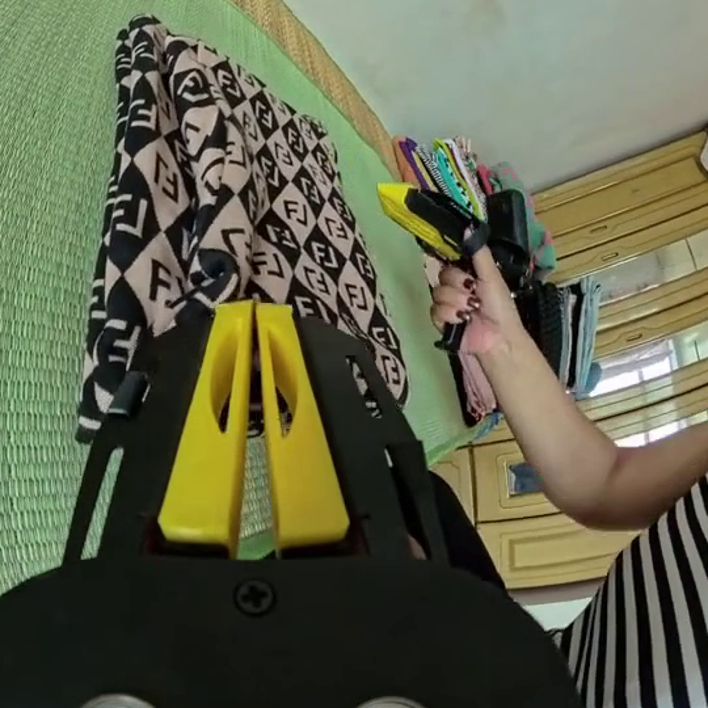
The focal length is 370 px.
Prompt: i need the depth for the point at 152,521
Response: 5.9 centimetres

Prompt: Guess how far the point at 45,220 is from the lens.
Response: 13.1 centimetres

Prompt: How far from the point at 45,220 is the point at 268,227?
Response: 13.9 centimetres

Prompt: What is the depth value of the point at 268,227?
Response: 23.1 centimetres

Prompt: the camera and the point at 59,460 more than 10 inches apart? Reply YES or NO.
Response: NO

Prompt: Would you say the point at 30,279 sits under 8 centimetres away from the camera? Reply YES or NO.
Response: NO

